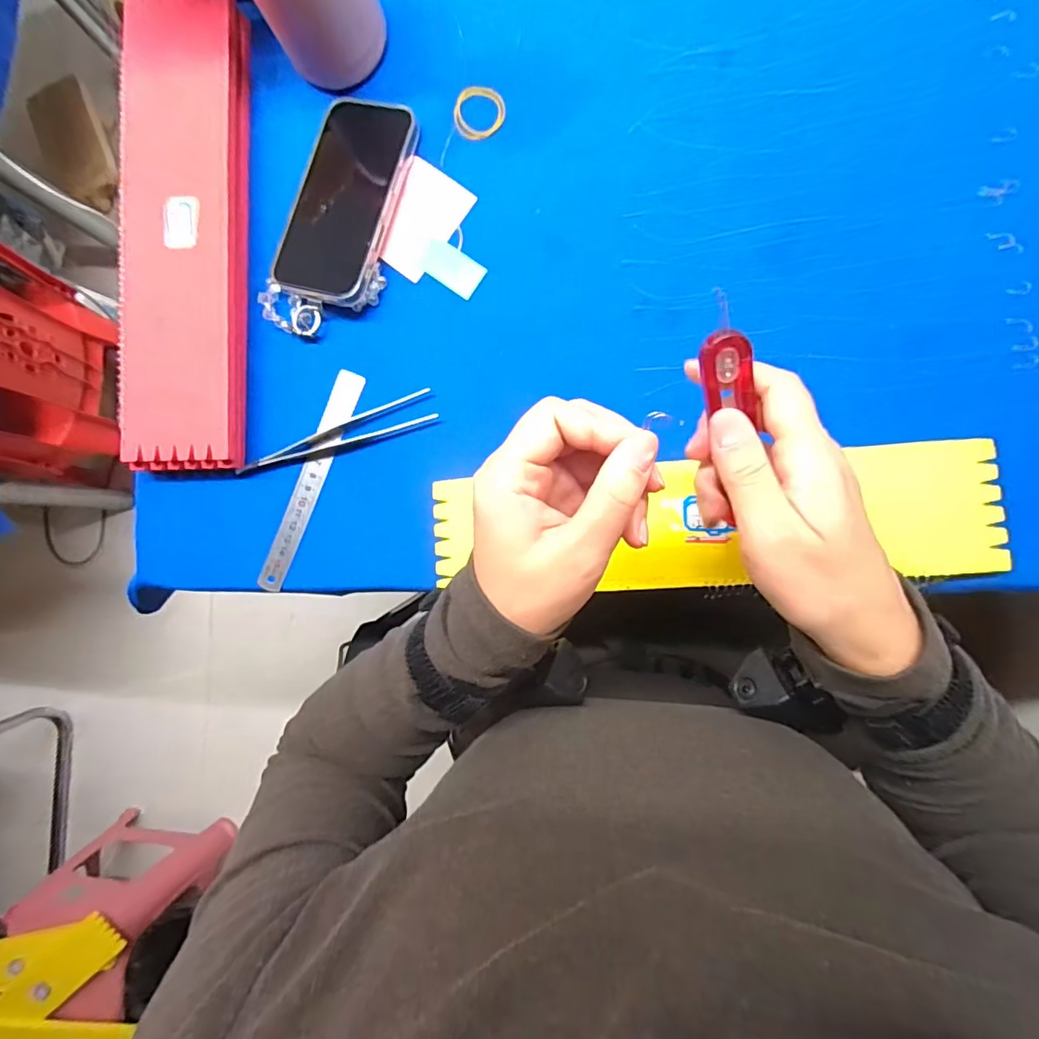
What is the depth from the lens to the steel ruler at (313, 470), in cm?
38.8
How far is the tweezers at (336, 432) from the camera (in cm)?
38.4
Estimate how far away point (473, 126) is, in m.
0.38
